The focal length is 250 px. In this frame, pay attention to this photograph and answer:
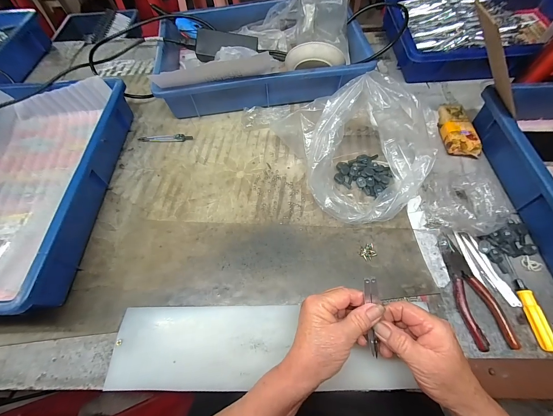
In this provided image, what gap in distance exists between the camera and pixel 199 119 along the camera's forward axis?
52.0 centimetres

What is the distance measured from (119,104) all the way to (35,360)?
16.59 inches

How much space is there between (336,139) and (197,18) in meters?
0.459

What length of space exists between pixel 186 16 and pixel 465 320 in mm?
758

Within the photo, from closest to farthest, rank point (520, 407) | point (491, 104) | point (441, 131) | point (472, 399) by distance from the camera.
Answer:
point (472, 399) < point (491, 104) < point (441, 131) < point (520, 407)

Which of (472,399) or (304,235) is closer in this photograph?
(472,399)

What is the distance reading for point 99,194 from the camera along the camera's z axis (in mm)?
410

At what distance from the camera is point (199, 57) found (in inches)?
20.54

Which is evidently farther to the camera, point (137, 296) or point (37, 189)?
point (37, 189)

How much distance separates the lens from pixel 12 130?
488mm

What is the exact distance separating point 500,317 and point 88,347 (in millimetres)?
528

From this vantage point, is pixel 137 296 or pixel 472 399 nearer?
pixel 472 399

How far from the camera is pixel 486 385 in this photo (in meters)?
0.276

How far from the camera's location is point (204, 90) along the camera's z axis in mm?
461

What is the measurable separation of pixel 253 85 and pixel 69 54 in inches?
20.68

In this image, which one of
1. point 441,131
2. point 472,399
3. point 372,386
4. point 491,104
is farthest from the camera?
point 441,131

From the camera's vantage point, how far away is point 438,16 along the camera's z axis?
52.9 cm

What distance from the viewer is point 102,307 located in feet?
1.123

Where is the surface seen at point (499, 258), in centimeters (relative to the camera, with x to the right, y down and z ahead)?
(31.5, 7.1, 35.1)

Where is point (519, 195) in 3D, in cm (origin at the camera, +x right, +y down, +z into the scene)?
(37.3, -1.9, 38.3)

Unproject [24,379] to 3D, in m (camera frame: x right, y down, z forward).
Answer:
(-0.310, 0.211, 0.296)

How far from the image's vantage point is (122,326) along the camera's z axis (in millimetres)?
319

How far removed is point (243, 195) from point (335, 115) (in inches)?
7.71
